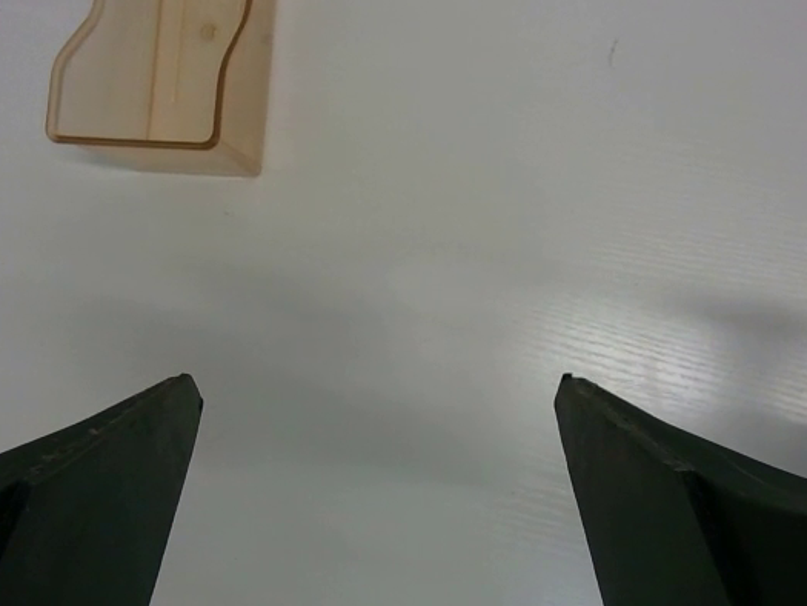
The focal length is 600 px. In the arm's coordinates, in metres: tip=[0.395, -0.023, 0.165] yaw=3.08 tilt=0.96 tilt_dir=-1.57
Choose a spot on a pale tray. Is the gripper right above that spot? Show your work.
Pale tray: at (165, 53)
Where the gripper would land: (416, 376)
Error right in the picture ≈ -0.132 m
Error up in the picture ≈ 0.173 m
Picture right, in the arm's axes = (cos(yaw), sin(yaw)) = (cos(3.08), sin(3.08)) = (-0.998, 0.062)
Picture up, in the arm's axes = (-sin(yaw), cos(yaw)) = (-0.062, -0.998)
Move = error right * picture right + error up * picture up = -0.132 * (-0.998, 0.062) + 0.173 * (-0.062, -0.998) = (0.121, -0.181) m
Target = tip + move = (0.395, -0.023) + (0.121, -0.181) = (0.516, -0.204) m
Length of the move = sqrt(0.121^2 + (-0.181)^2) = 0.218 m
Lined up (within 0.02 m)? 0.218 >= 0.02, so no
